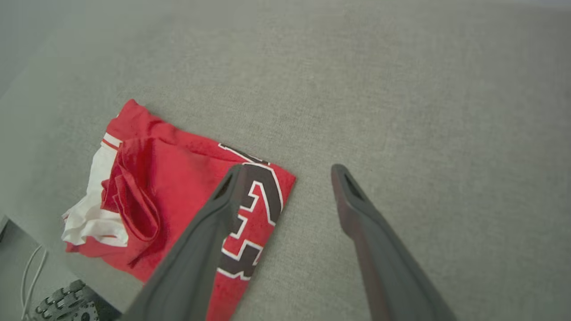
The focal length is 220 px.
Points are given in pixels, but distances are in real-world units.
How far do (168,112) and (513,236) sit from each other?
1.242 ft

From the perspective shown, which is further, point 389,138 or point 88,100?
point 88,100

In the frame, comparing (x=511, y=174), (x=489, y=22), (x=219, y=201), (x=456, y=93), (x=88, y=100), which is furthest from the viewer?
(x=88, y=100)

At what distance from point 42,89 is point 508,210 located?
2.264ft

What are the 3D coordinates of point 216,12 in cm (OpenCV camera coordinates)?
(-10.9, -23.6, 35.2)

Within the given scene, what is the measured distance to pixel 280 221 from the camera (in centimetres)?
21.1

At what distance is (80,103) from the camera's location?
13.28 inches

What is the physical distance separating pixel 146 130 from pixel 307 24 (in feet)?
0.809

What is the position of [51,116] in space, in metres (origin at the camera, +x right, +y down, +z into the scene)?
(-0.381, -0.067, 0.345)

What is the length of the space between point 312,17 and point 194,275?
0.339 meters

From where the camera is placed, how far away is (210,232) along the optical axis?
2.85 inches

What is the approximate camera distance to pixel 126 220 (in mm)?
205

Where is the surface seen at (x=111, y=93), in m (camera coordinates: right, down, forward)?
(-0.261, -0.097, 0.327)

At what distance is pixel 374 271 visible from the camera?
0.209ft

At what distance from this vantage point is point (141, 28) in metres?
0.382

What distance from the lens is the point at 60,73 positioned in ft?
1.274

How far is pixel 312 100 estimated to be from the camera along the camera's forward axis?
0.245 m

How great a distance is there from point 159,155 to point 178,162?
0.085 feet

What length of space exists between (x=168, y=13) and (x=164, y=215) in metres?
0.366

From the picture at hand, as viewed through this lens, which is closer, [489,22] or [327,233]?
[327,233]

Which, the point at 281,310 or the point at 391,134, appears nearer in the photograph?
the point at 281,310

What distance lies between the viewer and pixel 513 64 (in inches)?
8.66

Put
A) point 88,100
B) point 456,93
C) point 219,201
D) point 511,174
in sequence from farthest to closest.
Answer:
point 88,100 > point 456,93 > point 511,174 > point 219,201
